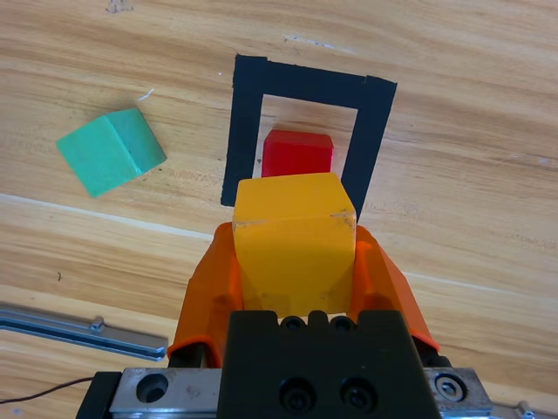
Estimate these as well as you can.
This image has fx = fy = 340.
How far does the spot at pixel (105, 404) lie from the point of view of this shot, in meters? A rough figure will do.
About 0.07 meters.
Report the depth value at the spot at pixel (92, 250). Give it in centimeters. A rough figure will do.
About 28 centimeters.
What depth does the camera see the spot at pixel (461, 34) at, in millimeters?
About 198 millimeters.
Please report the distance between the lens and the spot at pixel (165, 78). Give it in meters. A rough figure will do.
About 0.22 meters.
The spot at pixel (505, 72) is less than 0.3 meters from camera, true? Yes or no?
Yes.
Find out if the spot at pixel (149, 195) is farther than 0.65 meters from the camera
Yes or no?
No.
